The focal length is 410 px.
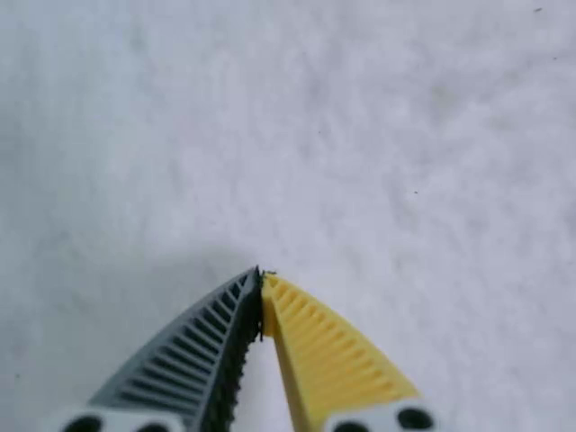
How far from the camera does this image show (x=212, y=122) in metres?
0.146

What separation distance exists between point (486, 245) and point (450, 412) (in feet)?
0.183

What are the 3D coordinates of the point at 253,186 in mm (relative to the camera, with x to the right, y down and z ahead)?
(-13, -11, 143)

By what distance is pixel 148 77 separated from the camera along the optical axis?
0.488 feet

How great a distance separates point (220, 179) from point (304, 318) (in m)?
0.061

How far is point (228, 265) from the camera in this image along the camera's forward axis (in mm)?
139

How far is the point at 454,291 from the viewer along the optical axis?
0.136m

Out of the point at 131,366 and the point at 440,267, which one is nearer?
the point at 131,366

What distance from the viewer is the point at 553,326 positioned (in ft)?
0.440

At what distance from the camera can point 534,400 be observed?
131 mm

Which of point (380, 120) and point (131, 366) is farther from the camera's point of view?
point (380, 120)

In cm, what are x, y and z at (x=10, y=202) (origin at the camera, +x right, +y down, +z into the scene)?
(-9.9, -0.5, 14.4)

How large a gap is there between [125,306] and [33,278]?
34 mm

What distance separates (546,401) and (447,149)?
0.089 m

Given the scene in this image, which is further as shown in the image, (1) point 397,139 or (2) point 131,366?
(1) point 397,139

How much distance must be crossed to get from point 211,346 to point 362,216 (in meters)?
0.071

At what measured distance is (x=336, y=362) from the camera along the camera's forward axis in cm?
9.0

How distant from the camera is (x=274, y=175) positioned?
14.3cm

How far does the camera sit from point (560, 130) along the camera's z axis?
14.2 centimetres

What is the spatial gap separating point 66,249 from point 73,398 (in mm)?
49

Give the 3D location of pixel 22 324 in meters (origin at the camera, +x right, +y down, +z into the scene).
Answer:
(-0.091, 0.036, 0.138)
